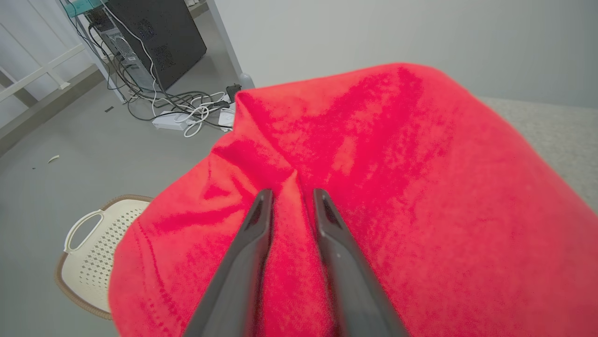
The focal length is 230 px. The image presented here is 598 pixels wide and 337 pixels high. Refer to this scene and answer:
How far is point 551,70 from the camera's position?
0.36 meters

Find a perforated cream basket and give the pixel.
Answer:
[86,252]

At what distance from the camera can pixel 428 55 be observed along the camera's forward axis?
16.31 inches

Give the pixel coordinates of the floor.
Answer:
[55,187]

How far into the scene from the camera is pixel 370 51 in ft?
1.50
